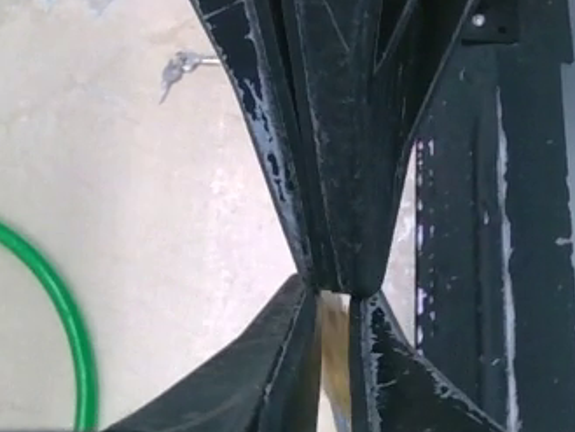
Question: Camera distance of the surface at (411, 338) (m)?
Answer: About 0.508 m from the camera.

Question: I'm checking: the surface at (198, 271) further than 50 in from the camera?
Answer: No

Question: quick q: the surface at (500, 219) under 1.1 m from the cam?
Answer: Yes

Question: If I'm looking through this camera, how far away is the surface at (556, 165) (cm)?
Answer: Around 53.8 cm.

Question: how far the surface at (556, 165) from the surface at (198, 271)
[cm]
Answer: About 27.0 cm.

